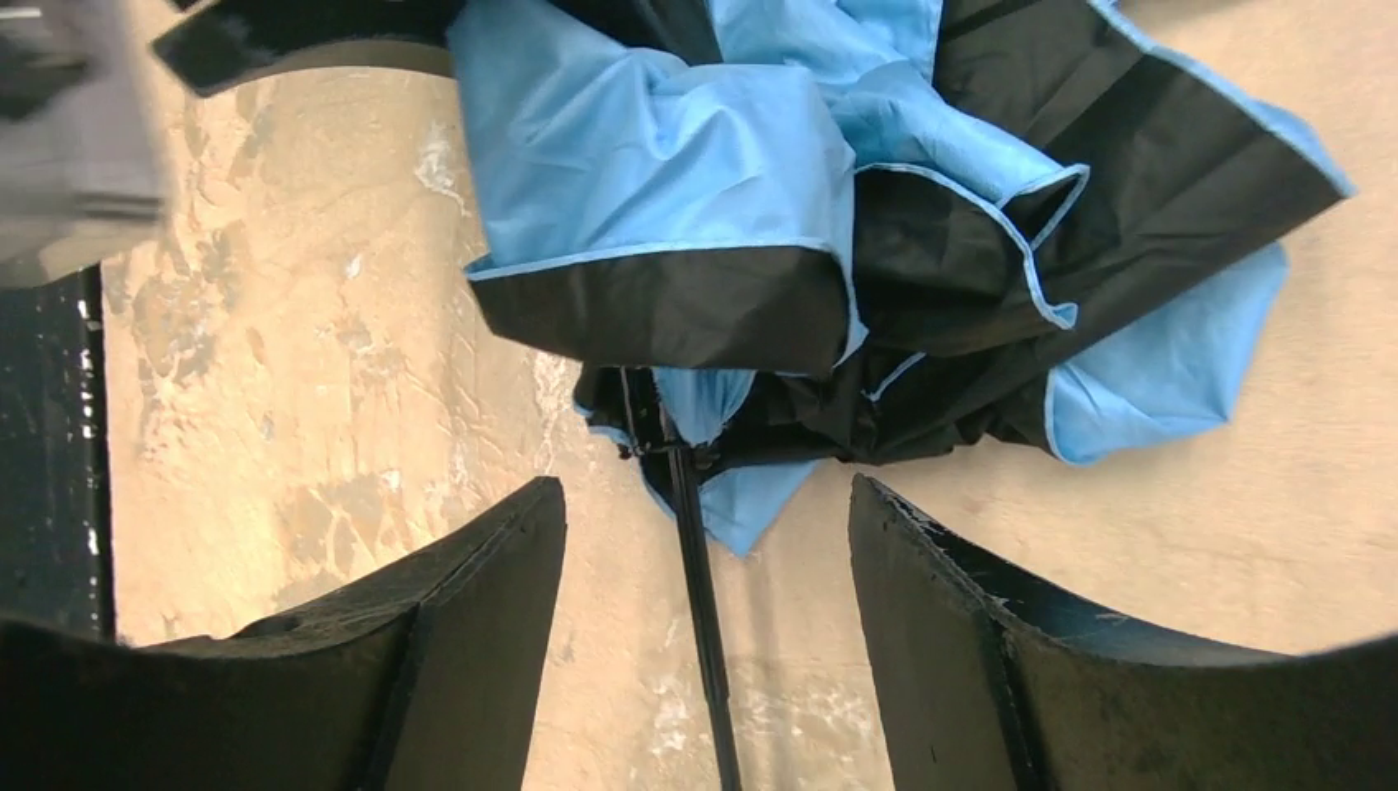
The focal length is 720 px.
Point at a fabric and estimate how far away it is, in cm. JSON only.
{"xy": [915, 226], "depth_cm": 15.2}
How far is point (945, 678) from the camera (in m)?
0.08
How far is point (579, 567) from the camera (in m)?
0.24
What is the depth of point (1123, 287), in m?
0.15
